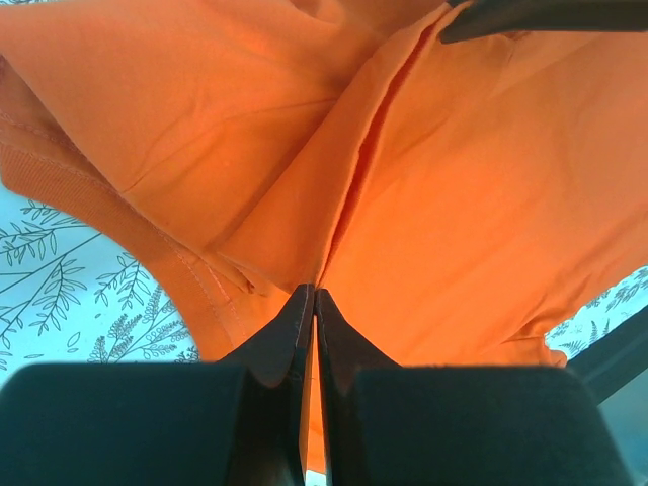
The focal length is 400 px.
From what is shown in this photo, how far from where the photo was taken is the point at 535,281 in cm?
31.5

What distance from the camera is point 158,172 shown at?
157 millimetres

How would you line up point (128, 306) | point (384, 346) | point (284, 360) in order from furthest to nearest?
point (384, 346)
point (128, 306)
point (284, 360)

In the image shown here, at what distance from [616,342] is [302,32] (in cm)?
46.6

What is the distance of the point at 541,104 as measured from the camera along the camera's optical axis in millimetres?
244

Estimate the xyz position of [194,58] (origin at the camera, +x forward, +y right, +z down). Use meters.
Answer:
(0.144, -0.044, -0.069)

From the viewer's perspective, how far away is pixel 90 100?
13.2 centimetres

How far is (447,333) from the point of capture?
0.297 m

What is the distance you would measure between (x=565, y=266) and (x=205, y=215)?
0.295 metres

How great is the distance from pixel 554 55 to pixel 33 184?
0.270 metres

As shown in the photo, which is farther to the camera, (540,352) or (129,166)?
(540,352)

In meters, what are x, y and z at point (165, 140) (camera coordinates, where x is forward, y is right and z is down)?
(0.152, -0.058, -0.041)

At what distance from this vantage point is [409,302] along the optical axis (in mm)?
266

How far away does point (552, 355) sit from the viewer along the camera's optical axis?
348 mm

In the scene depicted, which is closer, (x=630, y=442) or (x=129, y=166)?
(x=129, y=166)

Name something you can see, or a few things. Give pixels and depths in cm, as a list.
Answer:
- fabric (425, 182): 23.1 cm

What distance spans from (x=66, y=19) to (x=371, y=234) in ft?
0.545

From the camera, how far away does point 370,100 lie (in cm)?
15.4
